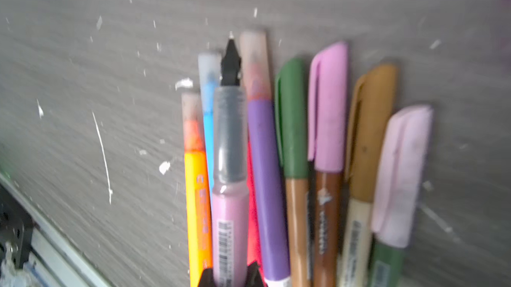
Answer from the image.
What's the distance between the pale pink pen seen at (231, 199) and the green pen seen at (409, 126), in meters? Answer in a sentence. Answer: The vector from the pale pink pen seen at (231, 199) to the green pen seen at (409, 126) has a length of 0.086 meters.
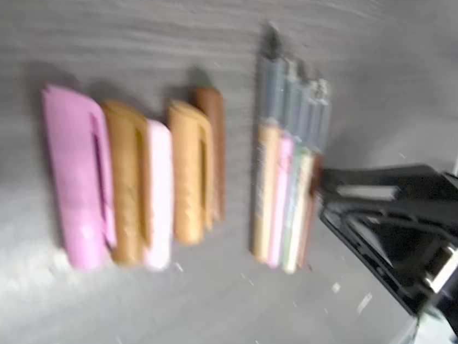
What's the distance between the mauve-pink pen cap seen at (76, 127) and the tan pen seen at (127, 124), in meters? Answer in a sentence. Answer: The vector from the mauve-pink pen cap seen at (76, 127) to the tan pen seen at (127, 124) has a length of 0.019 meters.
